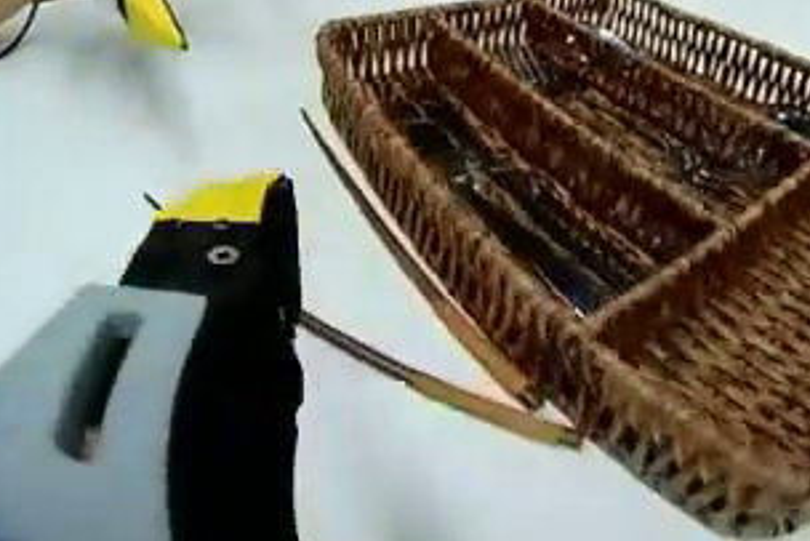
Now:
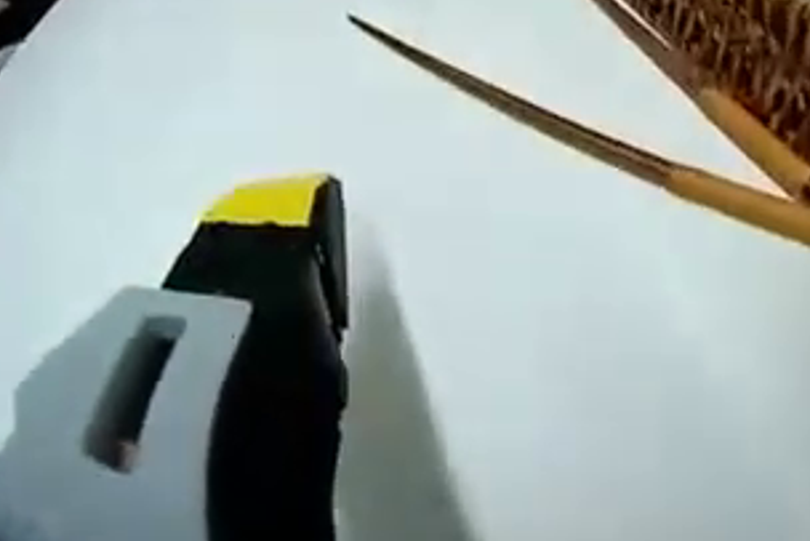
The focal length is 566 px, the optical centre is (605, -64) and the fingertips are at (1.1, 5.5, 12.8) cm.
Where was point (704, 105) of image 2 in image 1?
[439, 312]
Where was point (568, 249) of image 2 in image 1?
[333, 429]
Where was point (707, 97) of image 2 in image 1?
[441, 306]
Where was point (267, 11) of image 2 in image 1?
[72, 171]
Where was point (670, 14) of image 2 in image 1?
[412, 226]
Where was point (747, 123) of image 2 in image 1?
[472, 334]
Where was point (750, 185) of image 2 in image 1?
[473, 390]
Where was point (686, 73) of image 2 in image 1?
[425, 280]
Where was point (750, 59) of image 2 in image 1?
[473, 282]
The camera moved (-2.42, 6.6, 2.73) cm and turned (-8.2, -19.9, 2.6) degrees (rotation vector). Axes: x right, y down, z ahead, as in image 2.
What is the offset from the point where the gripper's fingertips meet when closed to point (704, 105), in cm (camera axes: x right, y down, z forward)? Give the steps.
In image 1: (439, 312)
Lens distortion: too large to triangulate
Depth by eye ≈ 18.3 cm
Right of the camera ≈ 3.4 cm
Down from the camera ≈ 5.7 cm
From the fingertips = (right, down, depth) - fingertips = (3.4, 5.7, 18.3) - (1.1, 5.5, 12.8) = (2.3, 0.2, 5.5) cm
If I closed now, would that point be between the fingertips? no
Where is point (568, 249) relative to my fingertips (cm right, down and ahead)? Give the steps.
In image 1: (333, 429)
Lens distortion: too large to triangulate
Depth by eye ≈ 13.6 cm
Right of the camera ≈ -1.0 cm
Down from the camera ≈ 8.5 cm
From the fingertips = (right, down, depth) - fingertips = (-1.0, 8.5, 13.6) - (1.1, 5.5, 12.8) = (-2.1, 3.0, 0.8) cm
If I closed now, would that point be between the fingertips? no
